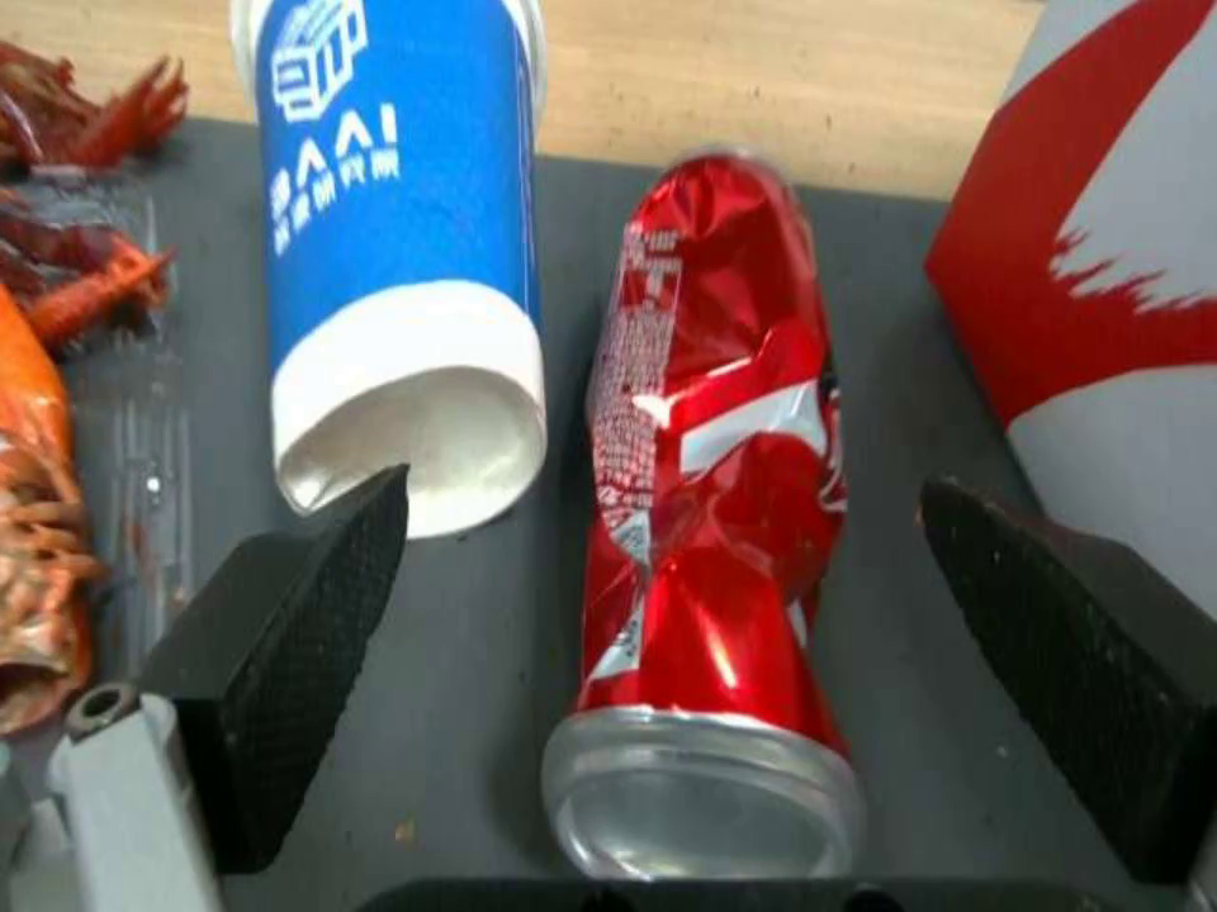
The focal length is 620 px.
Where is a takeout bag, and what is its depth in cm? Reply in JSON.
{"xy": [1102, 290], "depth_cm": 15.2}
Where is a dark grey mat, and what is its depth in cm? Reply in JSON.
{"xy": [889, 684], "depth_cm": 15.0}
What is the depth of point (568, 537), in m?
0.17
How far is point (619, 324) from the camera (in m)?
0.15
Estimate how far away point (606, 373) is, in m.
0.15
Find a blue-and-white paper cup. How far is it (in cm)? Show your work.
Location: (393, 253)
Edges: (266, 269), (536, 268)
Size in the image = √((536 − 266)² + (269 − 268)²) = 270 px
Actual size ≈ 6.2 cm
Depth = focal length × actual size ÷ size in the image = 620 × 6.2 ÷ 270 = 14.2 cm
